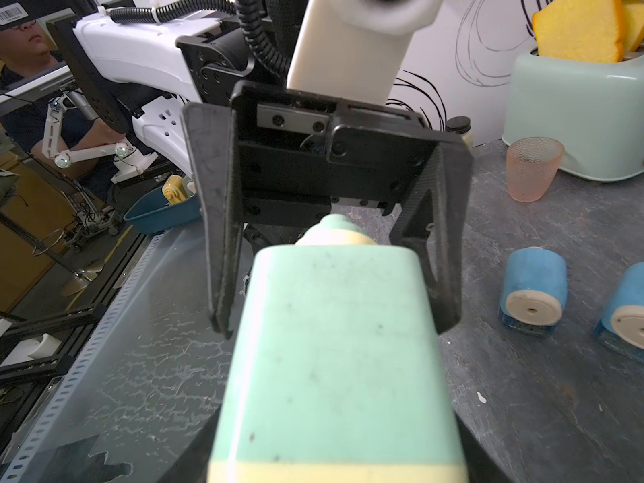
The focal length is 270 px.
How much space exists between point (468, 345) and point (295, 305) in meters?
0.343

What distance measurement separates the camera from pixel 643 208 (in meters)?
0.368

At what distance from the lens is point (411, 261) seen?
7.6 centimetres

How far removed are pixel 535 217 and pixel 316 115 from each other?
453mm

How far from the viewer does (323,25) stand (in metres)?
0.102

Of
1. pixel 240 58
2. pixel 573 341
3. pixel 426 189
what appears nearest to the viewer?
pixel 426 189

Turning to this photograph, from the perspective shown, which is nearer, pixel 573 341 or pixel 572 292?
pixel 573 341

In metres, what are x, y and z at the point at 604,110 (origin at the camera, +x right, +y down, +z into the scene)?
(0.395, -0.170, 0.357)

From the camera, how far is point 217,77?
208mm

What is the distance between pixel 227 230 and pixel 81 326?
2.452 feet

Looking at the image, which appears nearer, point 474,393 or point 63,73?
point 474,393

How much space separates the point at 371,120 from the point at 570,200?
481 millimetres

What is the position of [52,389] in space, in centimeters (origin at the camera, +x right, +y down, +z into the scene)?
(-49.4, 25.3, 52.1)

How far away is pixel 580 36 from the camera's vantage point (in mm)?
380

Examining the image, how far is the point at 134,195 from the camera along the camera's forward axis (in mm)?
1237

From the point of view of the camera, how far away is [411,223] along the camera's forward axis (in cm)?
14.9

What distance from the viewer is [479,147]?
1.923 ft

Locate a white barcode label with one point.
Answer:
(9, 13)
